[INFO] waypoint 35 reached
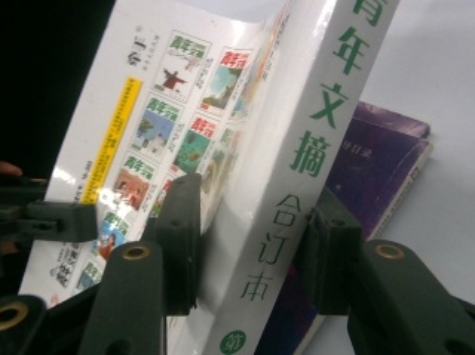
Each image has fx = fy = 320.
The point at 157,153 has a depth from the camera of 7.1 inches.
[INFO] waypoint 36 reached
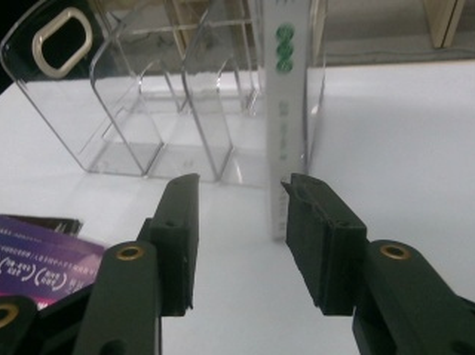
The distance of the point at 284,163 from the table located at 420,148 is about 6.5 inches.
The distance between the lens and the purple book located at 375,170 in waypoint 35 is 5.5 inches.
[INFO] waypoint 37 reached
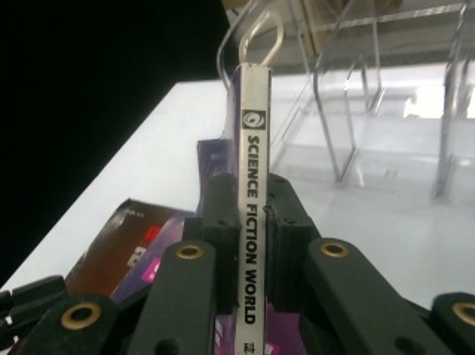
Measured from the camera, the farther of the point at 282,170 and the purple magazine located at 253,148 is the point at 282,170.
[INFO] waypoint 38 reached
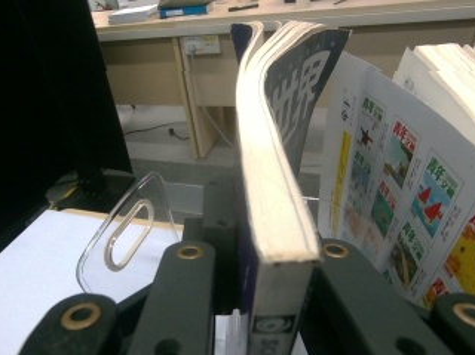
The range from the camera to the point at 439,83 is 6.4 inches.
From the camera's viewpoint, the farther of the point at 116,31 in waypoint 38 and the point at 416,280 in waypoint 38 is the point at 116,31 in waypoint 38.
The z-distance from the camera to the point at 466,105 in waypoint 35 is 5.6 inches.
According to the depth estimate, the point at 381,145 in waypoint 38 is 7.2 inches from the camera.
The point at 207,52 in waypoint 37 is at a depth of 58.9 inches.
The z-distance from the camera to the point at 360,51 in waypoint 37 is 12.6 inches.
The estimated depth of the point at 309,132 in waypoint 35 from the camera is 3.1 inches.
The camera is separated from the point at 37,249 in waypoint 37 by 16.4 inches.
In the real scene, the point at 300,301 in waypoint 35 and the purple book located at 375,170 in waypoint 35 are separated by 2.5 inches, point to point.
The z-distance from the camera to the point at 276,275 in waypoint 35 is 3.4 inches.
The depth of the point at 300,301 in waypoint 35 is 5.6 inches.
